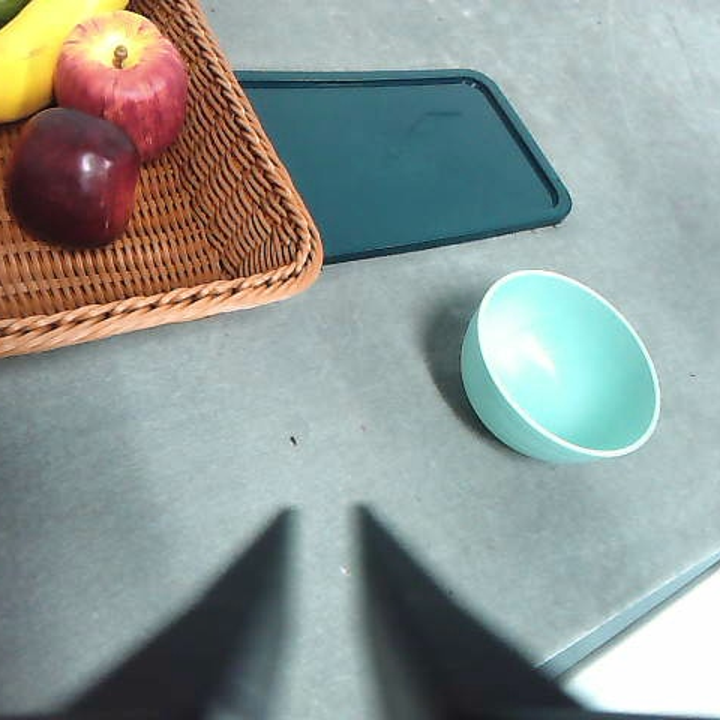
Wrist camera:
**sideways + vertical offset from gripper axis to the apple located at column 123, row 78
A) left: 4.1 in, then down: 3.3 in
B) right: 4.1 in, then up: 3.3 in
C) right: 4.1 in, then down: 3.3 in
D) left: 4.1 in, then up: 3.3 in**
D

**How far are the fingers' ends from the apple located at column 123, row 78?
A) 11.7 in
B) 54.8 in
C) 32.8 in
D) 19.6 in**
A

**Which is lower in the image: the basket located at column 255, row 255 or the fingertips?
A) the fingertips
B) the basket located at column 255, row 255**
A

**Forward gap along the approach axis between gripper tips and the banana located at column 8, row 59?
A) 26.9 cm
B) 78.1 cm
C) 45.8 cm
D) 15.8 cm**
A

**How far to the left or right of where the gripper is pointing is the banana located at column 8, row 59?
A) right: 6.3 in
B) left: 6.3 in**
B

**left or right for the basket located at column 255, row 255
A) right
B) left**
B

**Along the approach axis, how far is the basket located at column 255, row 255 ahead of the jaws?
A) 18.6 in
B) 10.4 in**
B

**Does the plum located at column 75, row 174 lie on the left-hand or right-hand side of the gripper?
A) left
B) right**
A

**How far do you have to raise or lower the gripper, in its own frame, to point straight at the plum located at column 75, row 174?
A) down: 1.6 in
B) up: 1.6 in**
B

